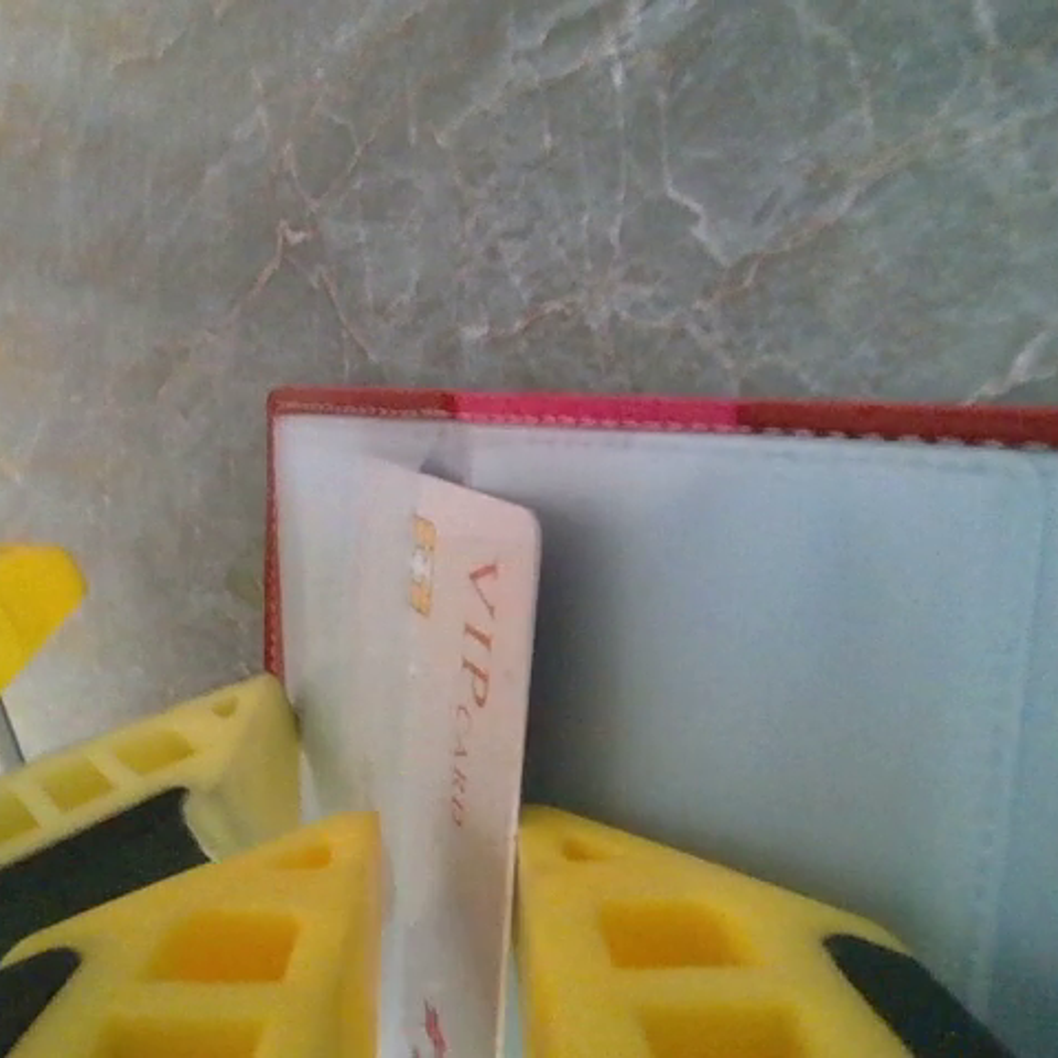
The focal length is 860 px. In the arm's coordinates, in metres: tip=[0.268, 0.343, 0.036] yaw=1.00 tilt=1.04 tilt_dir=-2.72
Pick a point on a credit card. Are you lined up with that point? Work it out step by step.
Credit card: pixel (468, 642)
Where the gripper would land if it went straight down: (451, 844)
Gap right in the image ≈ 0.004 m
Gap up in the image ≈ 0.022 m
Image right, in the arm's axes = (cos(yaw), sin(yaw)) = (cos(1.00), sin(1.00)) = (0.540, 0.841)
Image up, in the arm's axes = (-sin(yaw), cos(yaw)) = (-0.841, 0.540)
Move = gap right * image right + gap up * image up = 0.004 * (0.540, 0.841) + 0.022 * (-0.841, 0.540) = (-0.016, 0.015) m
Target = tip + move = (0.268, 0.343) + (-0.016, 0.015) = (0.252, 0.358) m
Length of the move = sqrt((-0.016)^2 + 0.015^2) = 0.022 m
Lined up (within 0.02 m)? 0.022 >= 0.02, so no
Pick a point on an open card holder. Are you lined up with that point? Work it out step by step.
Open card holder: pixel (787, 642)
Where the gripper would land if it went straight down: (451, 844)
Gap right in the image ≈ 0.033 m
Gap up in the image ≈ 0.024 m
Image right, in the arm's axes = (cos(yaw), sin(yaw)) = (cos(1.00), sin(1.00)) = (0.540, 0.841)
Image up, in the arm's axes = (-sin(yaw), cos(yaw)) = (-0.841, 0.540)
Move = gap right * image right + gap up * image up = 0.033 * (0.540, 0.841) + 0.024 * (-0.841, 0.540) = (-0.002, 0.041) m
Target = tip + move = (0.268, 0.343) + (-0.002, 0.041) = (0.266, 0.384) m
Length of the move = sqrt((-0.002)^2 + 0.041^2) = 0.041 m
Lined up (within 0.02 m)? 0.041 >= 0.02, so no
